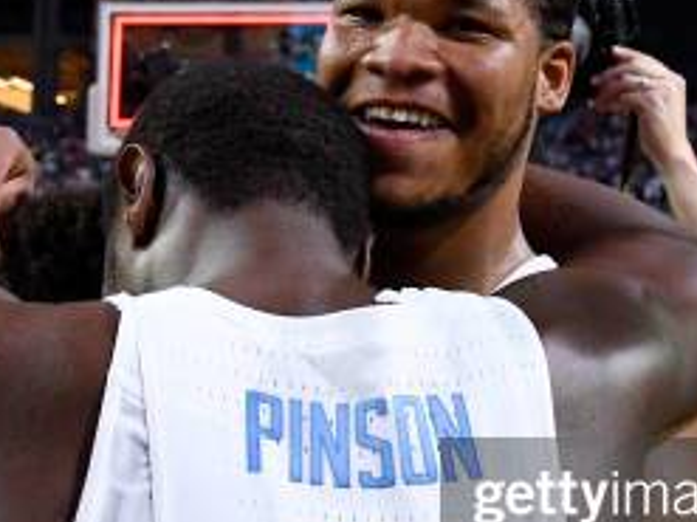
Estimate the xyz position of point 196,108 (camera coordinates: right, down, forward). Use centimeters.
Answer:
(-16, -16, 165)

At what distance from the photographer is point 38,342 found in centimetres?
138

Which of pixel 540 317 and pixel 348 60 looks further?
pixel 348 60

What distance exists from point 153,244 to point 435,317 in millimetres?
308

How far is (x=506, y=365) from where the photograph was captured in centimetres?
149

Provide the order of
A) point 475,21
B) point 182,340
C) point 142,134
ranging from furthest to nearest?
point 475,21 → point 142,134 → point 182,340

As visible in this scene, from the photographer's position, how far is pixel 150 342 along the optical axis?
1.39 meters

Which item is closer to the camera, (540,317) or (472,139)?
(540,317)

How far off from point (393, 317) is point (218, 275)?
176 millimetres

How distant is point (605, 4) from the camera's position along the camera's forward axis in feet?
7.57

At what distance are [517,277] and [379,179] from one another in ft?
0.70

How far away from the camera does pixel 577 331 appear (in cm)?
157

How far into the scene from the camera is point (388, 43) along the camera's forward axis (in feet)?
6.39

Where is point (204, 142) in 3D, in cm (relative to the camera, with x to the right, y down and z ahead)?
(-15, -12, 162)

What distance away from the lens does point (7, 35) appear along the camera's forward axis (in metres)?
33.7

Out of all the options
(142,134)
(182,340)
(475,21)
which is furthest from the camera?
(475,21)

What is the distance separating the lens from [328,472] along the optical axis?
4.59ft

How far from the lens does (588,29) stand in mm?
2265

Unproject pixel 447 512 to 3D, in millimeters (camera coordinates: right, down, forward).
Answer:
(88, 224, 1427)

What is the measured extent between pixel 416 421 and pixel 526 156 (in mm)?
763

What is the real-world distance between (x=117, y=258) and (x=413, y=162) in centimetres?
42

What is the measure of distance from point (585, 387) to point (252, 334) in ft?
1.07

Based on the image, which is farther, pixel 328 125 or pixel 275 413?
pixel 328 125
